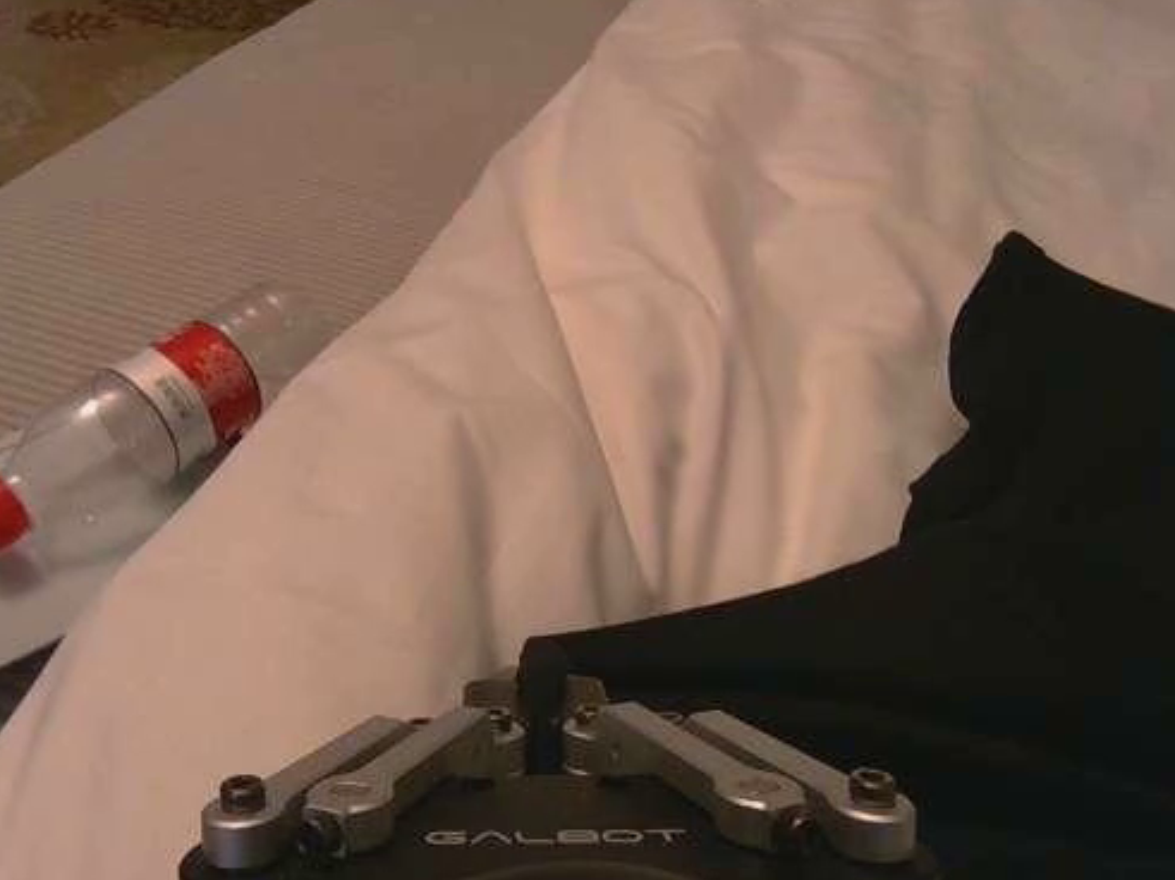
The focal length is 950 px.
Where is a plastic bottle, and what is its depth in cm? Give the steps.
Location: (161, 412)
Edges: (28, 535), (290, 289)
Span in the image = sqrt((290 - 28)^2 + (535 - 289)^2) = 359 px
Actual span: about 19.3 cm
Distance from the camera = focal length * actual span / span in the image = 950 * 19.3 / 359 = 51.1 cm
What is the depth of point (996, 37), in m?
0.665
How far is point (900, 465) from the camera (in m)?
0.310
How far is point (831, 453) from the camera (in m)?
0.314
